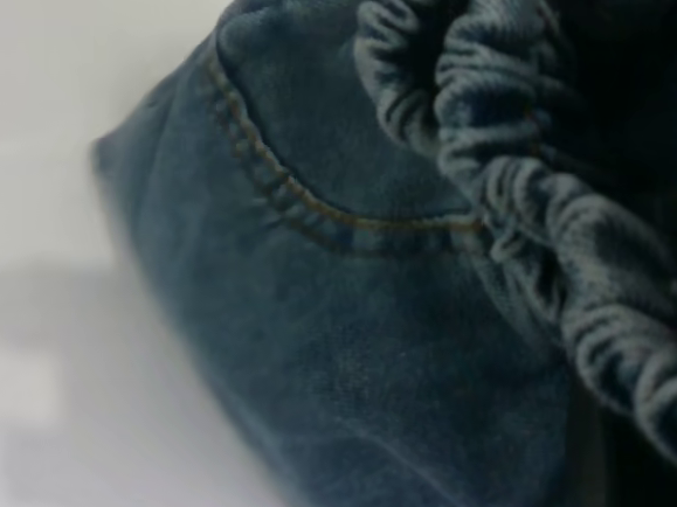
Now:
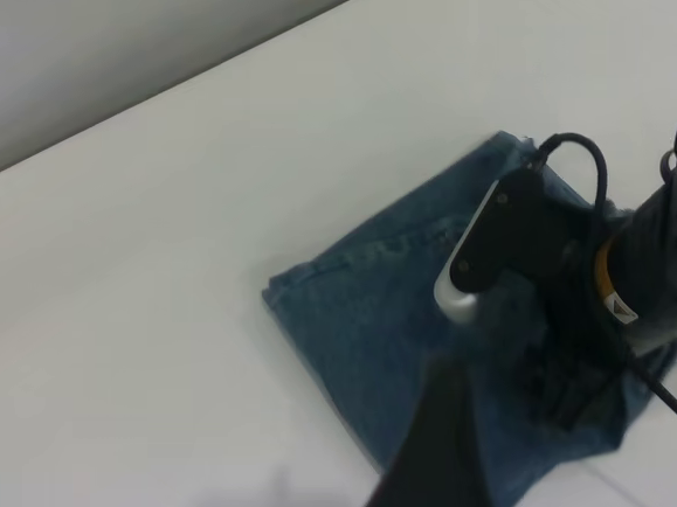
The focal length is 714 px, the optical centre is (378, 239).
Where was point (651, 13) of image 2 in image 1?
out of view
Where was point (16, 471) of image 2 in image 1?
out of view
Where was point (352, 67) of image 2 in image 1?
out of view
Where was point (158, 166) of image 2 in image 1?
out of view
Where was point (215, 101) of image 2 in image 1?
out of view
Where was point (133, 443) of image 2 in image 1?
out of view
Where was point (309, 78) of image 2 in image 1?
out of view
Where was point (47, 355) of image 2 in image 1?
out of view
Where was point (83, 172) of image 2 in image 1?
out of view
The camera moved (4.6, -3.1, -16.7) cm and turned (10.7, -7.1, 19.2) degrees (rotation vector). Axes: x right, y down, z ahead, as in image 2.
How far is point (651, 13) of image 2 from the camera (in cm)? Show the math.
Match in image 1: out of view, so can't triangulate
Depth ≈ 72.7 cm
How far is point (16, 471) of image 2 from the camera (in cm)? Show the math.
Match in image 1: out of view, so can't triangulate
Depth ≈ 50.2 cm
